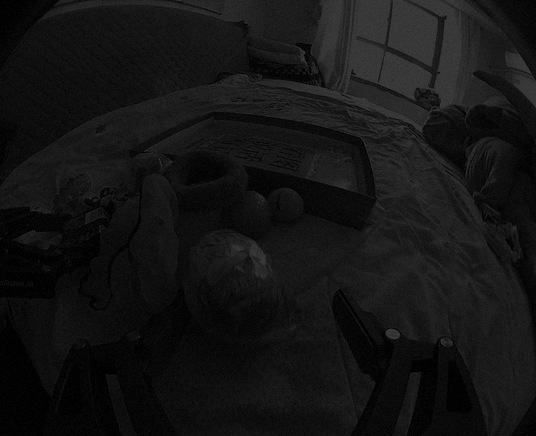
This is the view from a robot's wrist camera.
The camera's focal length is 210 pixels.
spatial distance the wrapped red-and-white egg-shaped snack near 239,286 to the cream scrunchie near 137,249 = 2.1 inches.
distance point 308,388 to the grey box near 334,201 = 6.0 inches.
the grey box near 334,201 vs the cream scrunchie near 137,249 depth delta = 3.8 inches.
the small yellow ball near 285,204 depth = 6.7 inches.
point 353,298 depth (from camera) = 3.6 inches.
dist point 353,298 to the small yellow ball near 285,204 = 3.8 inches.
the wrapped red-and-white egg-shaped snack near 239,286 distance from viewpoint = 3.3 inches.
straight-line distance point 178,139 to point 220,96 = 15.4 inches.
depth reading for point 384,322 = 4.5 inches.
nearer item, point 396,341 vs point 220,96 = Point 396,341.
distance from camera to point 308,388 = 3.3 inches.
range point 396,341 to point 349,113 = 28.7 inches.
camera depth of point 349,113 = 24.2 inches.
